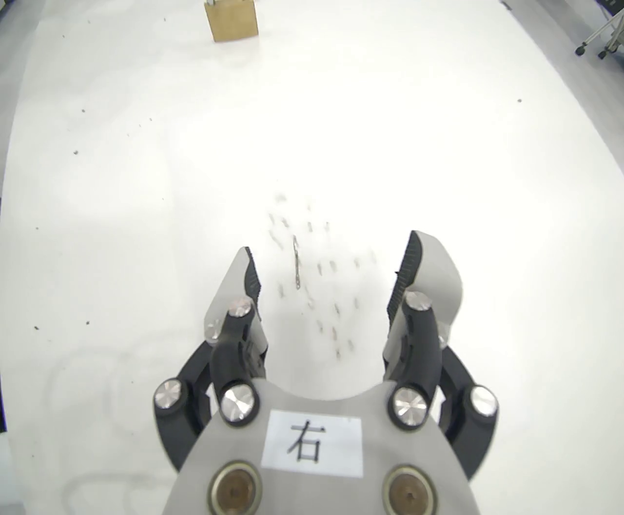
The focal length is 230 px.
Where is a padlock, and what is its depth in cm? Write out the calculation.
Location: (232, 21)
Edges: (208, 22), (256, 15)
Size in the image = √((256 − 208)² + (22 − 15)²) = 49 px
True size ≈ 4.4 cm
Distance from the camera = focal length × true size / size in the image = 230 × 4.4 / 49 = 20.7 cm
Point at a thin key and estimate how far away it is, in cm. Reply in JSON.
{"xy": [297, 264], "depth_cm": 16.0}
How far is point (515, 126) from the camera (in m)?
0.212
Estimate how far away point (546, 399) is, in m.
0.145
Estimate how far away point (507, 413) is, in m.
0.142
